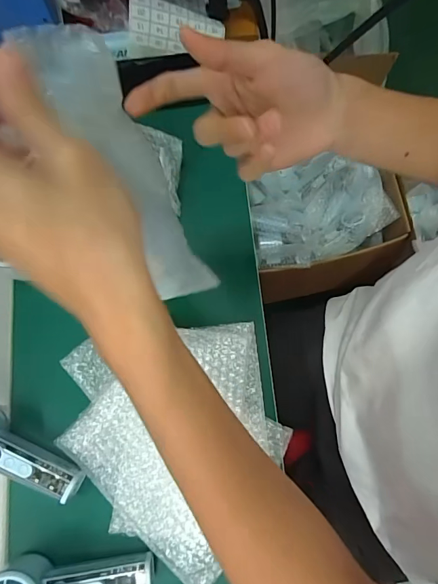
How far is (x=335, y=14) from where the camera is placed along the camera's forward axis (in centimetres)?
110.9

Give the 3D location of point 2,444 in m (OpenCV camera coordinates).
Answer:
(-0.216, 0.155, 0.377)

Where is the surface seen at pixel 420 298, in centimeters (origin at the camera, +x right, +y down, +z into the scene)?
(17.0, 0.7, 31.5)

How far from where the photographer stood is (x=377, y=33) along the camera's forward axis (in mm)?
1176

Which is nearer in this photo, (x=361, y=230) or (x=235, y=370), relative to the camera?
(x=235, y=370)

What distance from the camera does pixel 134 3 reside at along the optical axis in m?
0.52

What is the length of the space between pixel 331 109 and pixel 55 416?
0.43 m

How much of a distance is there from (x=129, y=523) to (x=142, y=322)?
0.30m

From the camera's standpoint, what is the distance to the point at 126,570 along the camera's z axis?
346 mm

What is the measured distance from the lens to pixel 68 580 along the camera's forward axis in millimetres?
339

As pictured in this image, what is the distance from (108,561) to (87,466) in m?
0.10

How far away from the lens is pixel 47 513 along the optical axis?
1.319ft

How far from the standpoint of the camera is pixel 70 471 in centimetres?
38.3

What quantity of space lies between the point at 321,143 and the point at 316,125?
0.053 ft

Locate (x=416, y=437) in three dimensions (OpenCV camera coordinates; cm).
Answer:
(15.9, 11.8, 29.0)

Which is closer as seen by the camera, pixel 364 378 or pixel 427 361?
pixel 427 361

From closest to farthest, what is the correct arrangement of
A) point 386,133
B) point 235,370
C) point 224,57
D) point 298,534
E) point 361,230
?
point 298,534, point 224,57, point 386,133, point 235,370, point 361,230

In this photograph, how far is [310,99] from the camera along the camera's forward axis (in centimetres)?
28.6

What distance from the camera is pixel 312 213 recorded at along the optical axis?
3.059 ft

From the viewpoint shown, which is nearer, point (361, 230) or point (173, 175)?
point (173, 175)

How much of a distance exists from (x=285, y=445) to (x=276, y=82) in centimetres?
34.4

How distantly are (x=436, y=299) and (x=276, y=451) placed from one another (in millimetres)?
228

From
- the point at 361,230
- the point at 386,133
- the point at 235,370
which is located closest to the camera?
the point at 386,133
